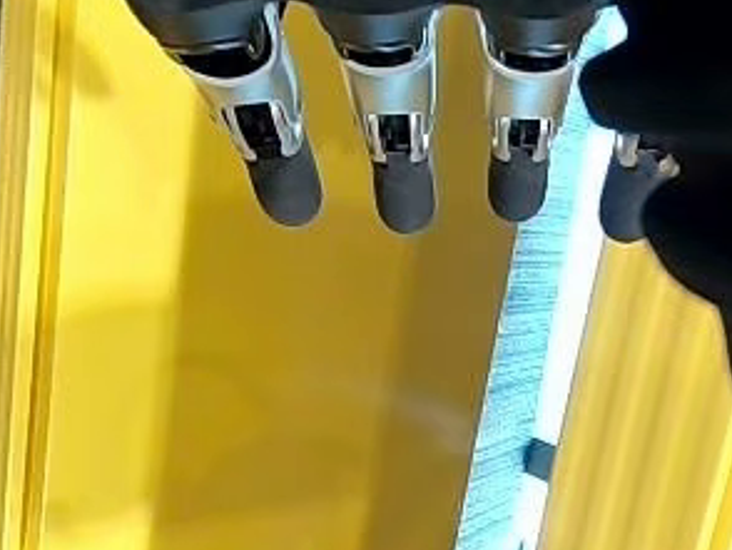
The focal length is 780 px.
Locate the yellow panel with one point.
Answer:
[232,486]

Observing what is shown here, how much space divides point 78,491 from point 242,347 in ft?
0.34

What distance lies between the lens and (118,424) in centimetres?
35.7

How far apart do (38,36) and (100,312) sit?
0.11m

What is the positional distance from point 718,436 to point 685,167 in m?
0.09

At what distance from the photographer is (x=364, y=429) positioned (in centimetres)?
49.5

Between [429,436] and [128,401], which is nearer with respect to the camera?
[128,401]

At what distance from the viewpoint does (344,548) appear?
50.2 centimetres

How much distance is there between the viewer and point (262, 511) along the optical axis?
435 mm

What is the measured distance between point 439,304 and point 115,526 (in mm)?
258

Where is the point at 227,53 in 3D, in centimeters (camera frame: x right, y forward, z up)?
(-1.8, 11.0, 2.9)

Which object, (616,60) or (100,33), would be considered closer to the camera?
(616,60)

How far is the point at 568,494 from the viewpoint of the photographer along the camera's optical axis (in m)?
0.15

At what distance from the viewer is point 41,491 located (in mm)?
335

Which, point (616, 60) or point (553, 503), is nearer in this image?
point (616, 60)

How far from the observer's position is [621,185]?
140mm

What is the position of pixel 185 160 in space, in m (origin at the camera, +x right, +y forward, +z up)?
(-0.078, 0.361, 0.048)

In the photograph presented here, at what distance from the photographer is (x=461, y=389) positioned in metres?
0.58
